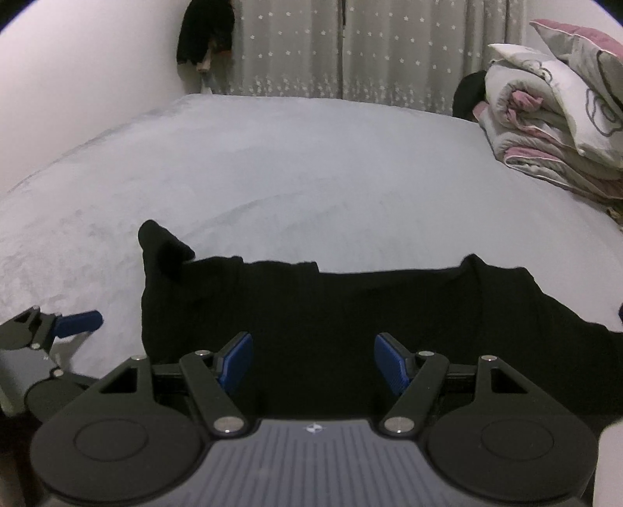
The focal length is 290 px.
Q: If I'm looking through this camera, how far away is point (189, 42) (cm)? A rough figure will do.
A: 165 cm
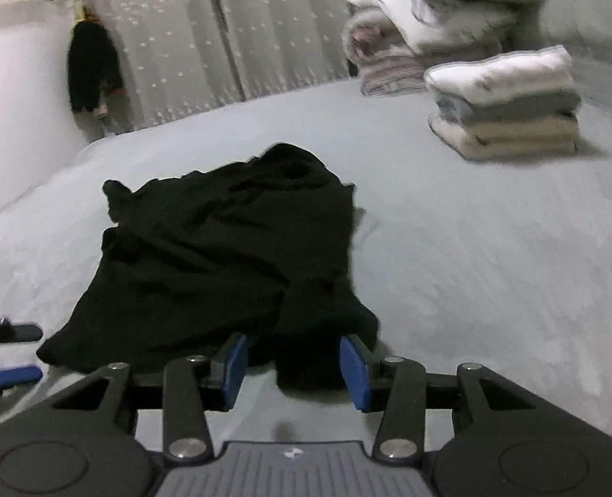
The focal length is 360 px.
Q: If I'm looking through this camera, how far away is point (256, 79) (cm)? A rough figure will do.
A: 234 cm
